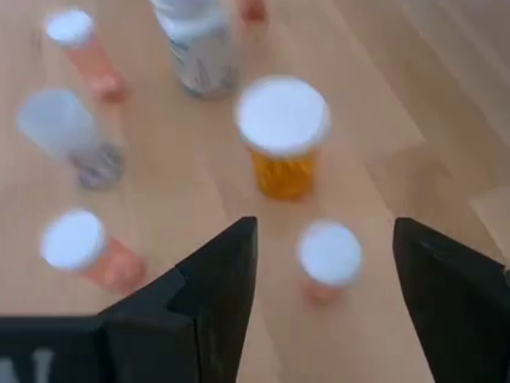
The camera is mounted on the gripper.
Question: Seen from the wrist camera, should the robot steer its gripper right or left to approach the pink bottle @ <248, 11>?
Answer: left

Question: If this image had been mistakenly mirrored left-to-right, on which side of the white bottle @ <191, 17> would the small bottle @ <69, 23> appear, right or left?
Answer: right

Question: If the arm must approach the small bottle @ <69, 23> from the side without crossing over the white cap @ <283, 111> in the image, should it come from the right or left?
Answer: left

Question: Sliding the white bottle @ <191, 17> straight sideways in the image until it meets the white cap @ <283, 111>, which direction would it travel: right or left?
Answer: right

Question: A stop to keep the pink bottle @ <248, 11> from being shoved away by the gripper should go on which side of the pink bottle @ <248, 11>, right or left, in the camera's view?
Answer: left

